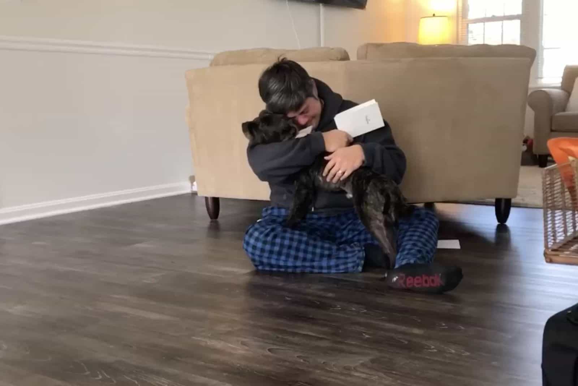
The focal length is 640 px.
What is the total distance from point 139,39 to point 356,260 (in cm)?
234

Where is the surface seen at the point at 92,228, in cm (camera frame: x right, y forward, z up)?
(-89, 291, -16)

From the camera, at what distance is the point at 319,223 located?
2.14 meters

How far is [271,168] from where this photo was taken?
2000mm

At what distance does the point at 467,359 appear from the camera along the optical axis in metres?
1.30

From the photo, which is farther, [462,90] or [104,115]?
[104,115]

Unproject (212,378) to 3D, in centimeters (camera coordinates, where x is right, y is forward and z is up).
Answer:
(-15, 125, -36)

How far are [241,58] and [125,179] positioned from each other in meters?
1.29

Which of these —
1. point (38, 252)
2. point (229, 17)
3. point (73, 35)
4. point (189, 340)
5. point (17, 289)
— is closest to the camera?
point (189, 340)

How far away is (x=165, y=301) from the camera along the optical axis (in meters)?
1.77

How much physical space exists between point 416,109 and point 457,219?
0.61 m

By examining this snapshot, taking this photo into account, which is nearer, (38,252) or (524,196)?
(38,252)

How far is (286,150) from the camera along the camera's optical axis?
195 centimetres

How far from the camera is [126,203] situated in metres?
3.68

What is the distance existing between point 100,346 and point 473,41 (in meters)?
5.72

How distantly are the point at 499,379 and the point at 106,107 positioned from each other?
292 cm

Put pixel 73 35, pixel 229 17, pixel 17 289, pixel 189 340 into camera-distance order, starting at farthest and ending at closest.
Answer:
1. pixel 229 17
2. pixel 73 35
3. pixel 17 289
4. pixel 189 340

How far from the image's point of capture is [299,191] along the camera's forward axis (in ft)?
6.67

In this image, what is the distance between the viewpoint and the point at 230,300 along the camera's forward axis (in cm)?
176

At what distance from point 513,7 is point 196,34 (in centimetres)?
340

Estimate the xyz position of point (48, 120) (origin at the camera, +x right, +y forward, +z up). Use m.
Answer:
(-1.25, 3.33, 0.38)

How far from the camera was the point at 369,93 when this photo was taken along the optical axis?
2510 millimetres
